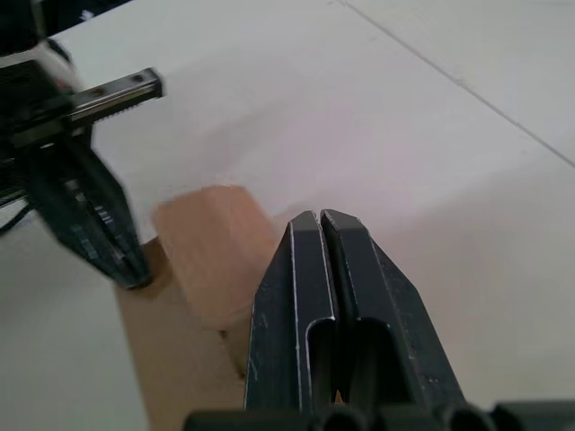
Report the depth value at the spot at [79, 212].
5.4 inches

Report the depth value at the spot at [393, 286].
2.6 inches

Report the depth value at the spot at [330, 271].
2.7 inches

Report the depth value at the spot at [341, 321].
2.4 inches

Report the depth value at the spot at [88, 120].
6.1 inches

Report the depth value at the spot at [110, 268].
5.0 inches

